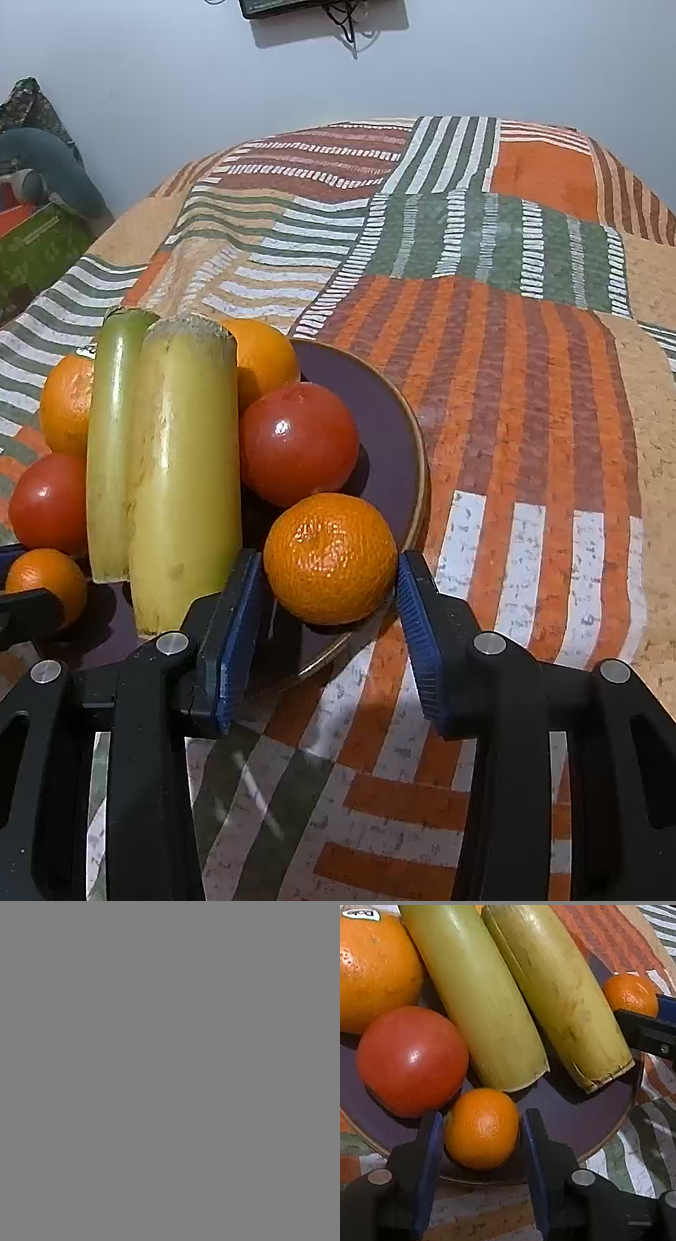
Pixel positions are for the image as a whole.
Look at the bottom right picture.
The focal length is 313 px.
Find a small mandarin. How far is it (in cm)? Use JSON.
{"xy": [481, 1128], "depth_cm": 11.3}
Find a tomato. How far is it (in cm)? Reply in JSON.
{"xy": [413, 1059], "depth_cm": 11.7}
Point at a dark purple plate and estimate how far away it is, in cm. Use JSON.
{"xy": [590, 1118], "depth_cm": 15.2}
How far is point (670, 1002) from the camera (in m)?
0.16
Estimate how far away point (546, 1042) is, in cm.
16.3
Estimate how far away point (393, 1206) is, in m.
0.07
